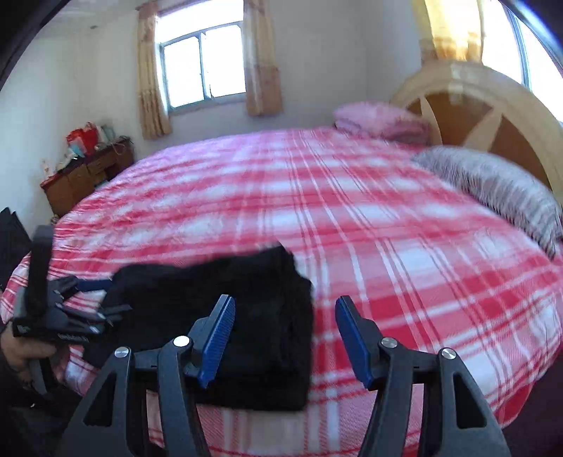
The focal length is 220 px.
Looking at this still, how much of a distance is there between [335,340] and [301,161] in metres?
0.622

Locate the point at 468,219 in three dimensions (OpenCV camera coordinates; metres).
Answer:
(0.368, -0.044, 0.309)

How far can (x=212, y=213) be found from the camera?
43.1cm

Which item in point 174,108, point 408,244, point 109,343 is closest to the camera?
point 109,343

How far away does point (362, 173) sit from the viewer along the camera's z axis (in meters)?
0.567

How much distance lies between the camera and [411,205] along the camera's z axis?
393 millimetres

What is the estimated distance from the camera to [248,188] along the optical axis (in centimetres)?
52.2

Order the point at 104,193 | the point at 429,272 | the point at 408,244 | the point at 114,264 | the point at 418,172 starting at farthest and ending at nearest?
1. the point at 104,193
2. the point at 418,172
3. the point at 114,264
4. the point at 408,244
5. the point at 429,272

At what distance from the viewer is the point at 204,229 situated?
0.385 metres

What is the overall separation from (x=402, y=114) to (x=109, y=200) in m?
1.436

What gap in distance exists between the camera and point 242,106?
6.349 ft

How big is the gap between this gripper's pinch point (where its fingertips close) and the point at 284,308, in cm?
4.6

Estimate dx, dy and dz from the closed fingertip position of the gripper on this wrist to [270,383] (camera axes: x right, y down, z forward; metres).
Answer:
(-0.010, 0.063, 0.001)

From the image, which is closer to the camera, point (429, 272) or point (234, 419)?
point (234, 419)

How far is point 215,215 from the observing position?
0.424 m

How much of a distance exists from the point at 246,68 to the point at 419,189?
6.823 feet

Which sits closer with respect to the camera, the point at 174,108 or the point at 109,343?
the point at 109,343

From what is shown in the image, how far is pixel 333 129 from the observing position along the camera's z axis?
1253 millimetres

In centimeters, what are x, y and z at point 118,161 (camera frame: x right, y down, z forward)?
(-191.1, -93.8, 186.0)

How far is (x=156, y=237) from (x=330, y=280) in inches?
13.60

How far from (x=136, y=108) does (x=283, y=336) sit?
2.940 meters

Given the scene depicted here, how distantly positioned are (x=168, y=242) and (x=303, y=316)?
0.986 feet

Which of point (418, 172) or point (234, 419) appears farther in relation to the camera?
point (418, 172)

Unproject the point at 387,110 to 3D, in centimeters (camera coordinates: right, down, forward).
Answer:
(57.4, -72.3, 93.1)

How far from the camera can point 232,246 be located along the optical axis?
0.328 metres

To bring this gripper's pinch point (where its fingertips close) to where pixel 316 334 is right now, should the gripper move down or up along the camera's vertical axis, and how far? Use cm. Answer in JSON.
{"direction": "down", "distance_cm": 4.5}

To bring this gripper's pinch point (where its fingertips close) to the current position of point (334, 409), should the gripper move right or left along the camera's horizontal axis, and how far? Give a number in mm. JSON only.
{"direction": "right", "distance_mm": 35}
